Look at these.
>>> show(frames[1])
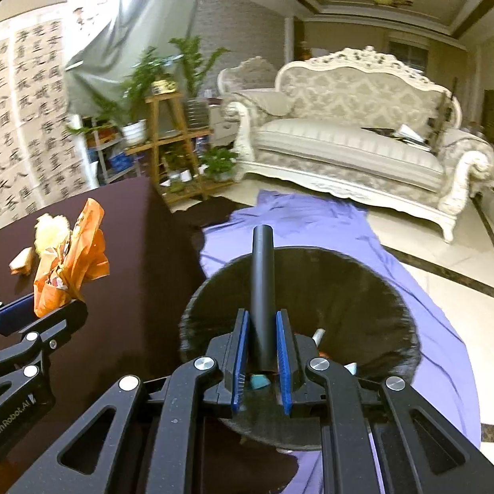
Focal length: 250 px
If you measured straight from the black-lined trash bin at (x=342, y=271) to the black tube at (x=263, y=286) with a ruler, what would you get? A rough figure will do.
24 centimeters
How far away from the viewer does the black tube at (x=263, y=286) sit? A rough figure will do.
13 centimeters
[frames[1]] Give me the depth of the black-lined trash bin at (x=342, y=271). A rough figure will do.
34 centimeters
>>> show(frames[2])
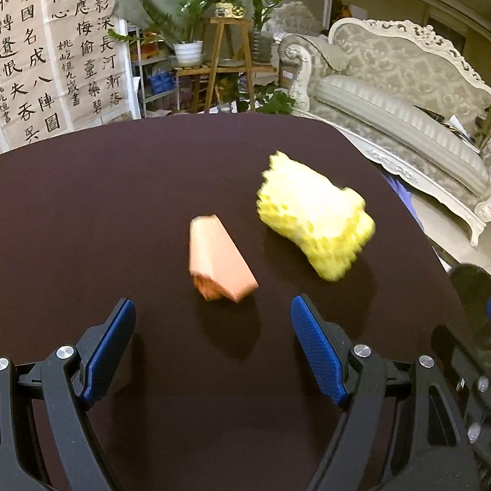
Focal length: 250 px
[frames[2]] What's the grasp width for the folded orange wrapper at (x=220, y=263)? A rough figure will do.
3 centimeters
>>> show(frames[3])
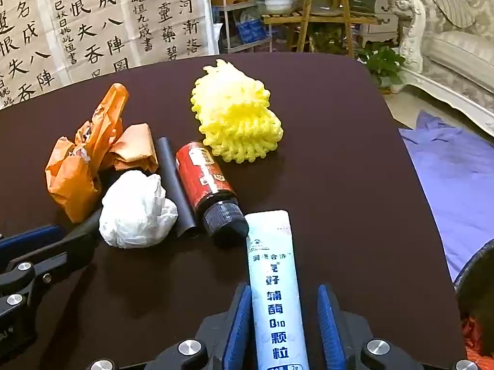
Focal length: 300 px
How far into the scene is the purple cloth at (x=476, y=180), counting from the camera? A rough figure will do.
106 centimeters
